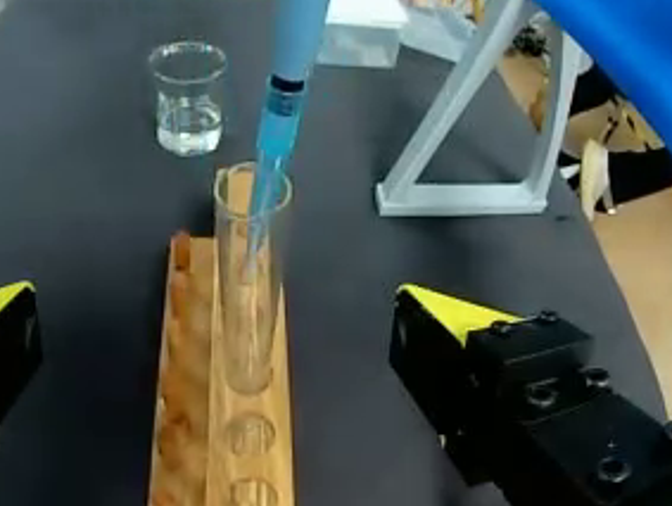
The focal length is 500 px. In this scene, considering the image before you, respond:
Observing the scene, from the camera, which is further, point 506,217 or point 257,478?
point 506,217

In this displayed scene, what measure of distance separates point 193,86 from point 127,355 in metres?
0.209

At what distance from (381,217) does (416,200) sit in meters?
0.033

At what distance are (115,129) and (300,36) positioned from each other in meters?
0.393

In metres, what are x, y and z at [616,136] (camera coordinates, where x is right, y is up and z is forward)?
(1.285, 0.412, 1.973)

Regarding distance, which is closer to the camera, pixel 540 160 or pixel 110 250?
pixel 110 250

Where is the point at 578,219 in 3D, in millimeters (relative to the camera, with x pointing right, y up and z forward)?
(237, 17, 450)

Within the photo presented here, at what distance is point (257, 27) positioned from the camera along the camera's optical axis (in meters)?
0.585

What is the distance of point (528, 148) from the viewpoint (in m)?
0.512

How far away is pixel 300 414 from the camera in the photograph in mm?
302

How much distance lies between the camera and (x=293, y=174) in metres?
0.431

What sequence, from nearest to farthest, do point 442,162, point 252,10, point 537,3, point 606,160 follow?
1. point 537,3
2. point 442,162
3. point 252,10
4. point 606,160

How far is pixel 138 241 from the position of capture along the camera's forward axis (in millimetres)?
357

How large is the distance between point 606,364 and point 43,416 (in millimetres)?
395

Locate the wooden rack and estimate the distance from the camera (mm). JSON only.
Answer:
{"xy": [222, 490], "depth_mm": 189}

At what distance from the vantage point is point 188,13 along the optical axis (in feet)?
1.924

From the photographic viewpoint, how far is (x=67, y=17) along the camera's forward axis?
538 mm

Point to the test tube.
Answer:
[250,286]

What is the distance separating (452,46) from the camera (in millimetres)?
562
